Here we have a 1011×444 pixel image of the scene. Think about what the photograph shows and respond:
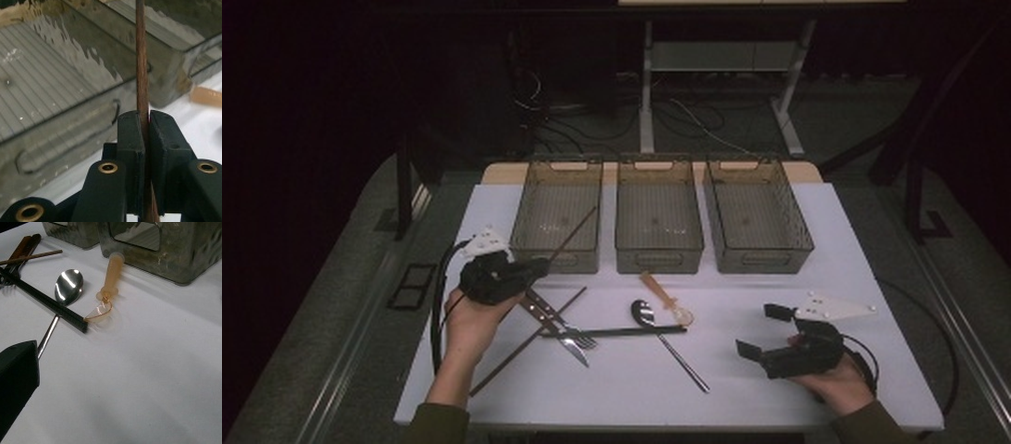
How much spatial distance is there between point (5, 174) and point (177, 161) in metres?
0.113

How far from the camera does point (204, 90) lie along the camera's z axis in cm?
26.8

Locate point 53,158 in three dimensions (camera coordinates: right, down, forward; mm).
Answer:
(-42, 35, 172)

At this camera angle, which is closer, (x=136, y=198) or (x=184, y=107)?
(x=136, y=198)

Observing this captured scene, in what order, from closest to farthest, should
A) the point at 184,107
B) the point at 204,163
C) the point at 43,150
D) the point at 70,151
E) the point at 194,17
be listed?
the point at 204,163
the point at 43,150
the point at 70,151
the point at 184,107
the point at 194,17

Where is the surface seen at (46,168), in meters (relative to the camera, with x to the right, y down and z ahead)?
(-0.047, 0.043, 0.174)

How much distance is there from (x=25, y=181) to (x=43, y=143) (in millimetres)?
37

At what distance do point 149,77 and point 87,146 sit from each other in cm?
10.2

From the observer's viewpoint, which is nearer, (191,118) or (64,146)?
(64,146)

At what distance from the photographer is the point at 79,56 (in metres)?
0.270

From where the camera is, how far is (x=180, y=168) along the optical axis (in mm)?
75

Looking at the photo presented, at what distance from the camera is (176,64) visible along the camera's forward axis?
214 mm

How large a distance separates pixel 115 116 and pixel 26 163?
78 millimetres

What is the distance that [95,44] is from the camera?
0.235 metres

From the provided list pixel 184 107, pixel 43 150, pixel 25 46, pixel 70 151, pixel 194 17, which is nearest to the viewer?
pixel 43 150

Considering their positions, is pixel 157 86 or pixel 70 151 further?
pixel 157 86

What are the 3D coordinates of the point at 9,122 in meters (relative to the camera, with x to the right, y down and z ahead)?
(-0.097, 0.011, 0.229)

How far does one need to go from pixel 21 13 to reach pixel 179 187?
1.152ft

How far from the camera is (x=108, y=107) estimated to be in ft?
0.580

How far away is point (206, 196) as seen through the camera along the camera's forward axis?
5.7cm

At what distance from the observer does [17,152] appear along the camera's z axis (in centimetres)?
13.9

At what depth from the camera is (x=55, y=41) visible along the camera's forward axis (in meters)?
0.301

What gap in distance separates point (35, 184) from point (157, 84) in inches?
5.85
